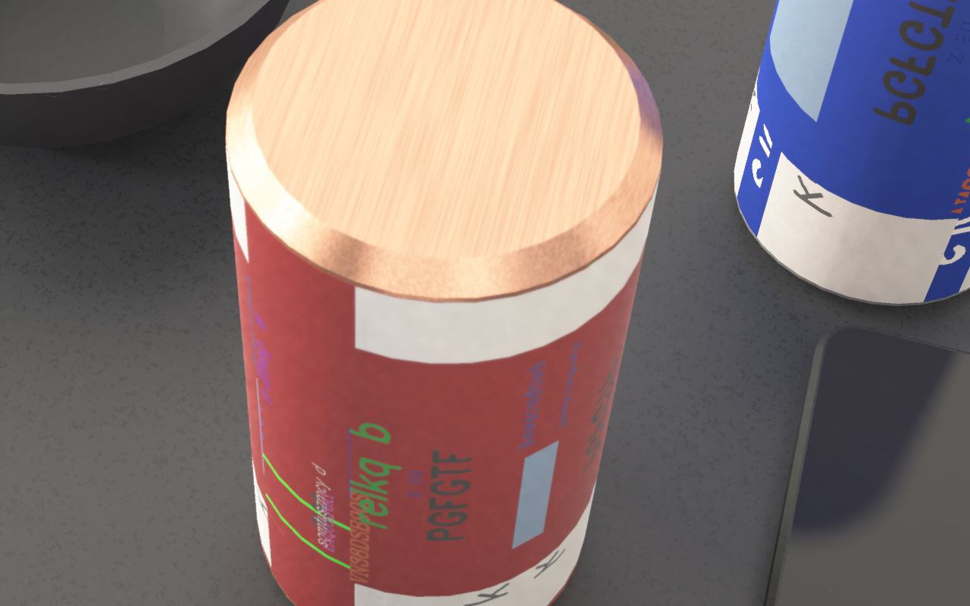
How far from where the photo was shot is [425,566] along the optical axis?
1.017ft

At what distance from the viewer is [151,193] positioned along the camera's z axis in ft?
1.347

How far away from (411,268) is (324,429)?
0.152 ft

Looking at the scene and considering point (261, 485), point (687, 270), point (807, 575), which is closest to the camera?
point (261, 485)

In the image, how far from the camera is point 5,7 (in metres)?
0.438

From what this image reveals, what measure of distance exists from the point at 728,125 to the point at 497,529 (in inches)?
6.46

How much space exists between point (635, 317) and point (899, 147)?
0.236 ft

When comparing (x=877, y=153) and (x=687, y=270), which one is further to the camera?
(x=687, y=270)

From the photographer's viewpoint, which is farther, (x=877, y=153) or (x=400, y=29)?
(x=877, y=153)

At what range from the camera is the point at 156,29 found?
437mm

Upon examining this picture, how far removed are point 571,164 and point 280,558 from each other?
0.114 metres

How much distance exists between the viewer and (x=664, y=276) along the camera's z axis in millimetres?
405

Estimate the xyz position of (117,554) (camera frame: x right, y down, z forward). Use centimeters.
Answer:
(-7.3, 5.0, 35.4)

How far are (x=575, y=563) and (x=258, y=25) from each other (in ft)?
0.446

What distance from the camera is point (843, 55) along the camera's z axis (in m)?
0.351

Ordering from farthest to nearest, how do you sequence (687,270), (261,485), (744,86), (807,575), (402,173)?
(744,86), (687,270), (807,575), (261,485), (402,173)

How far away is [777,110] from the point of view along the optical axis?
38.0 centimetres

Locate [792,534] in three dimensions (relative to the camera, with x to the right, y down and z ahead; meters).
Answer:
(0.062, 0.046, 0.356)

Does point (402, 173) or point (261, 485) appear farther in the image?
point (261, 485)

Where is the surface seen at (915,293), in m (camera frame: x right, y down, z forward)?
(0.096, -0.002, 0.395)

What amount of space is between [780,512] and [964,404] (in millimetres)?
47

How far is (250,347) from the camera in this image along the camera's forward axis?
0.958 ft

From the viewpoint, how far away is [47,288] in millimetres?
392
